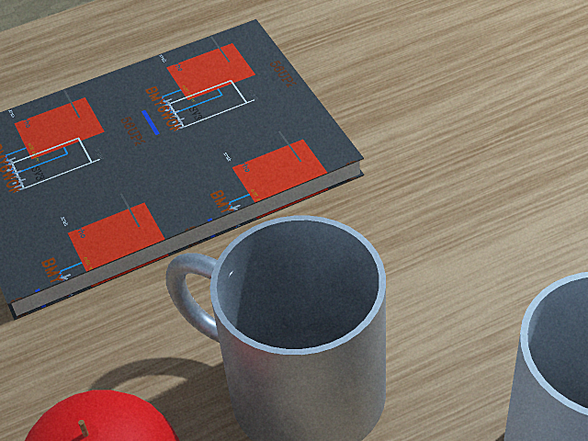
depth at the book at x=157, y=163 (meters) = 0.672
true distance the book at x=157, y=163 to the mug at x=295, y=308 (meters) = 0.143
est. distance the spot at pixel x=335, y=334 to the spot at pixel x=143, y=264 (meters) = 0.121
